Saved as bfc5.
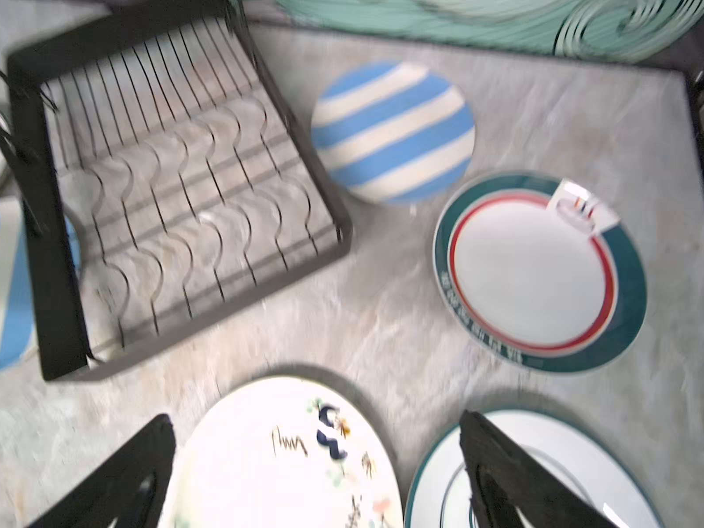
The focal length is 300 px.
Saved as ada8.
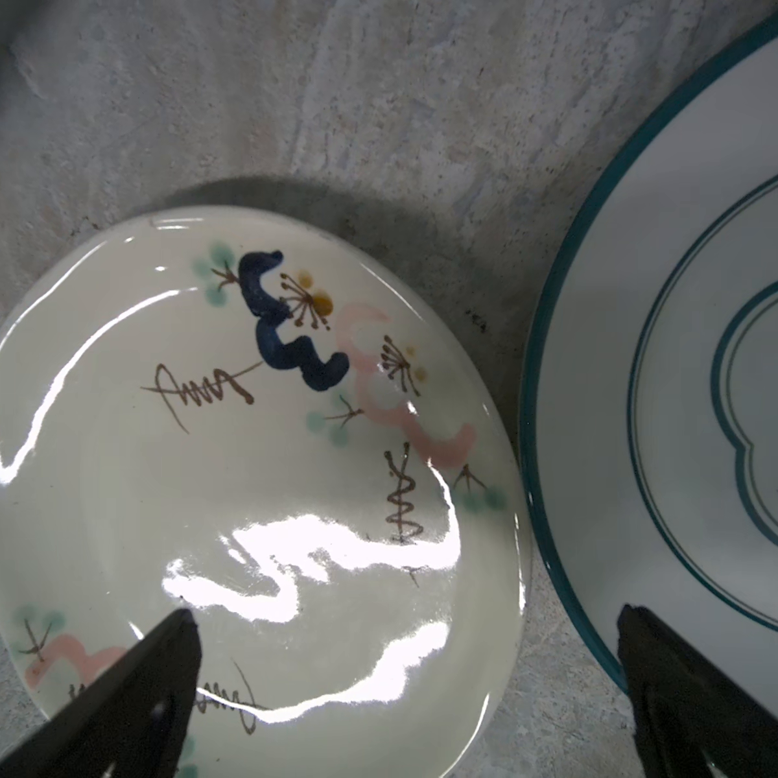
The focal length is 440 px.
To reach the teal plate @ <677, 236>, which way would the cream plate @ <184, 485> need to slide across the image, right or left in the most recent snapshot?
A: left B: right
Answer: B
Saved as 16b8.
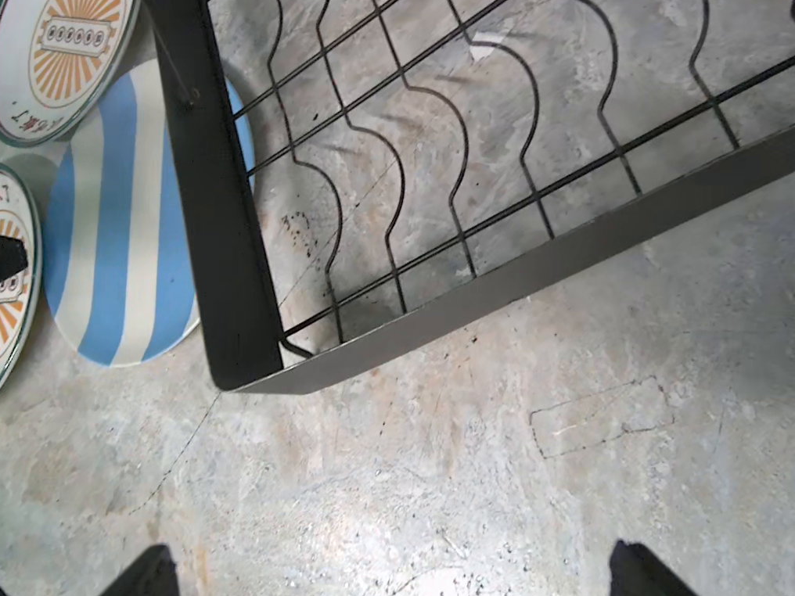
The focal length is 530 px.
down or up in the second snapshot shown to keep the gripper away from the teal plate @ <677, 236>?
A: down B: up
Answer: A
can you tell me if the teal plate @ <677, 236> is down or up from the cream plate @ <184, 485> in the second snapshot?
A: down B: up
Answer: B
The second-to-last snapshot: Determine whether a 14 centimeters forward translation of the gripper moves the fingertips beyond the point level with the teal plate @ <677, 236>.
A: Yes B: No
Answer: A
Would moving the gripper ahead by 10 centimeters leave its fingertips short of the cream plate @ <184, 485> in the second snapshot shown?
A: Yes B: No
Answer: B
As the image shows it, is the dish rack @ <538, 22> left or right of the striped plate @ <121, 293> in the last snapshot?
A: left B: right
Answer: B
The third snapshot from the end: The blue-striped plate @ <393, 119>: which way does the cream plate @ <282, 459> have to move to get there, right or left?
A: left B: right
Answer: B
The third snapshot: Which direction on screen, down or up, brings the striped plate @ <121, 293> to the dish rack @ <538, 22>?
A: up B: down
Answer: A
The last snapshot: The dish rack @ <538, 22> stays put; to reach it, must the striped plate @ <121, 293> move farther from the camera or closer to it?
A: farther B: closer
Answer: B
